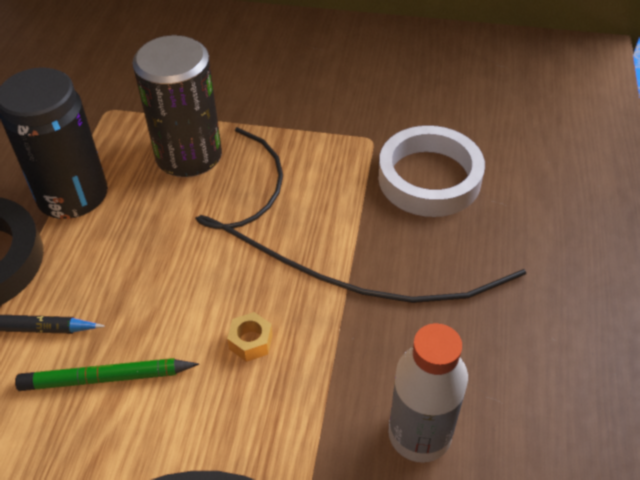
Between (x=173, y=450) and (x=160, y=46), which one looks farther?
(x=160, y=46)

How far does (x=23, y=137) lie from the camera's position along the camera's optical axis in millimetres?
635

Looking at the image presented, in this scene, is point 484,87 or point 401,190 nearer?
point 401,190

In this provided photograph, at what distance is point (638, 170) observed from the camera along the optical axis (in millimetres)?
757

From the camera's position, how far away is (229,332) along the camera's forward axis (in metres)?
0.617

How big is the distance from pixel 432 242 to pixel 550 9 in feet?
1.195

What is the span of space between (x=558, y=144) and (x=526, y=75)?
11.1 cm

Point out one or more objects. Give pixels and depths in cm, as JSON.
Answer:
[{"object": "bottle", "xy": [428, 394], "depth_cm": 49.7}]

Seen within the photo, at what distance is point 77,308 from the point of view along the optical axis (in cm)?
65.4

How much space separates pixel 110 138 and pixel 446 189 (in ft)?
1.125

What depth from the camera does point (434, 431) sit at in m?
0.529

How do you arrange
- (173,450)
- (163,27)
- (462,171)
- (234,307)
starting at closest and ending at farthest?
1. (173,450)
2. (234,307)
3. (462,171)
4. (163,27)

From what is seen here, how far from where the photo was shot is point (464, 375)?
508 mm

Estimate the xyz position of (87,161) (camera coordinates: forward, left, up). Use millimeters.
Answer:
(682, 204, 69)

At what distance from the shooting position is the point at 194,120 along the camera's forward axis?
698 mm

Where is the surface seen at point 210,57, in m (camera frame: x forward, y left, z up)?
(0.877, 0.124, 0.206)

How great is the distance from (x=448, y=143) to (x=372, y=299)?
19.4 centimetres

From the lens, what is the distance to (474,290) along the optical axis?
656mm
